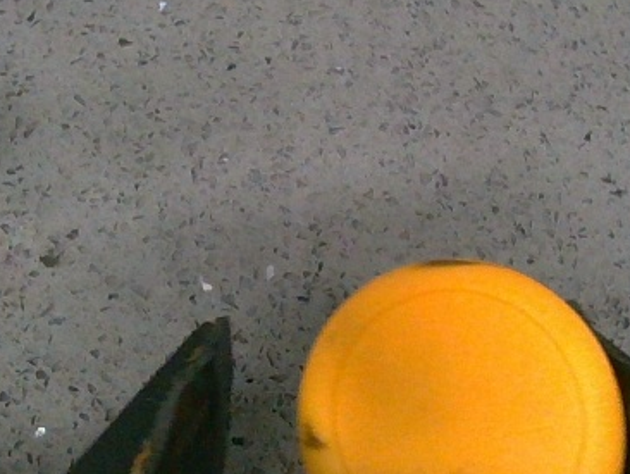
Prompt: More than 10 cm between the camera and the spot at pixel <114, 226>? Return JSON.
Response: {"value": true}

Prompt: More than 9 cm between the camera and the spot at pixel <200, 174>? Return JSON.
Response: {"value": true}

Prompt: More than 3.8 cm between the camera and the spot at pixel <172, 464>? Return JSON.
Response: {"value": true}

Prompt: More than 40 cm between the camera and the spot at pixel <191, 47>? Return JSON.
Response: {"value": false}

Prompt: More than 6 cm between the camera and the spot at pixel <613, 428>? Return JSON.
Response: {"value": true}

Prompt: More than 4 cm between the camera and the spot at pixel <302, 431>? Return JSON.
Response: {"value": true}

